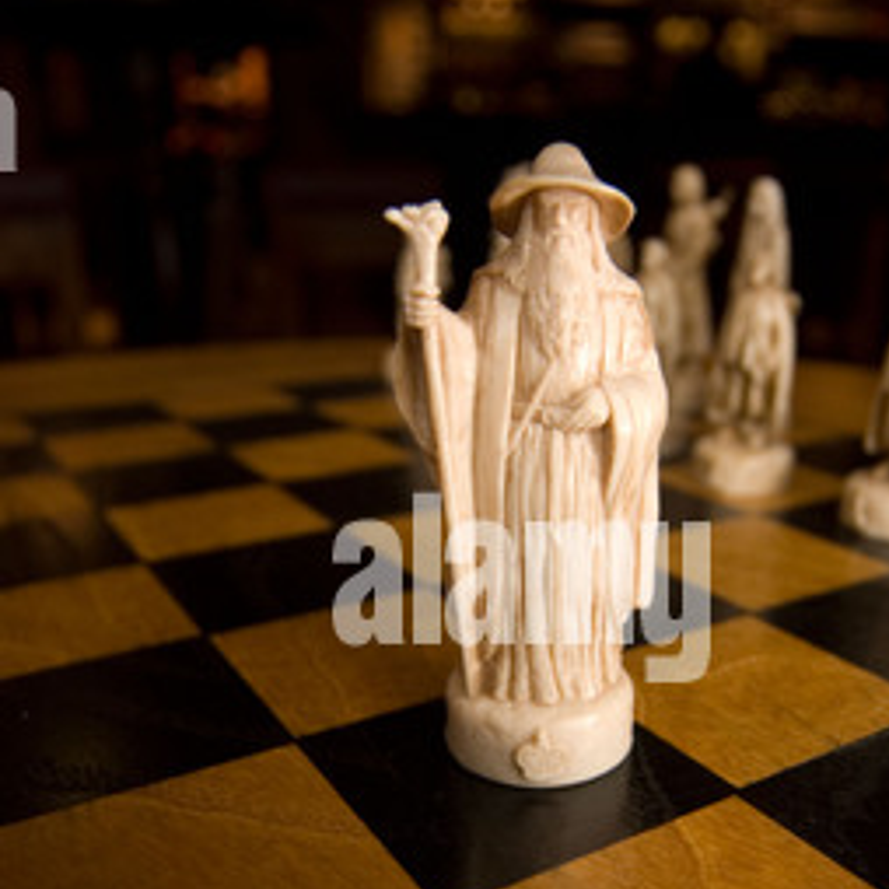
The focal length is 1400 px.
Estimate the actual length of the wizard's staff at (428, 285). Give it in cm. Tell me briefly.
I make the wizard's staff at (428, 285) about 6.5 centimetres.
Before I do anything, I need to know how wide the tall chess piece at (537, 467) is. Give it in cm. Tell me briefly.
Close to 3.2 centimetres.
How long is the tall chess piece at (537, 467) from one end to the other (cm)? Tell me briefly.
It measures roughly 9.1 centimetres.
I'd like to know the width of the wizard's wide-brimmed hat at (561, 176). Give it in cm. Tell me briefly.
About 1.9 centimetres, judging by the image.
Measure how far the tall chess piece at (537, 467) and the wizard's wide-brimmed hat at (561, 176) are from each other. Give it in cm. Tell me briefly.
About 4.0 centimetres.
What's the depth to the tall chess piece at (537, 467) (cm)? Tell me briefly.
Maybe 20.4 centimetres.
